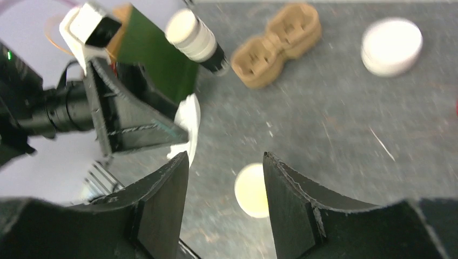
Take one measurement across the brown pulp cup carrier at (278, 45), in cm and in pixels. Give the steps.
Actual size ~ 9.1 cm
Endpoints: (265, 30), (291, 59)
Size in pixels = sqrt((291 - 265)**2 + (59 - 30)**2) = 39 px
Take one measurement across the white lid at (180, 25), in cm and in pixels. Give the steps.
Actual size ~ 8.5 cm
Endpoints: (167, 39), (193, 13)
Size in pixels = sqrt((193 - 167)**2 + (39 - 13)**2) = 37 px
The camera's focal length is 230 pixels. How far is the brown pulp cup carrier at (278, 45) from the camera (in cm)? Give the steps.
Distance = focal length * actual size / size in pixels = 230 * 9.1 / 39 = 53.7 cm
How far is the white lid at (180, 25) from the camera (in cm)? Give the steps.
Distance = focal length * actual size / size in pixels = 230 * 8.5 / 37 = 52.8 cm
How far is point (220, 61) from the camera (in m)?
0.65
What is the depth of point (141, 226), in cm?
6.8
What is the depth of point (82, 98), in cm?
26.0
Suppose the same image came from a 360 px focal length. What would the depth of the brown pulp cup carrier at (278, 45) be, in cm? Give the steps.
Distance = focal length * actual size / size in pixels = 360 * 9.1 / 39 = 84.0 cm
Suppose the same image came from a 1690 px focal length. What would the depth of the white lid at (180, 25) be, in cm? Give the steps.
Distance = focal length * actual size / size in pixels = 1690 * 8.5 / 37 = 388.2 cm
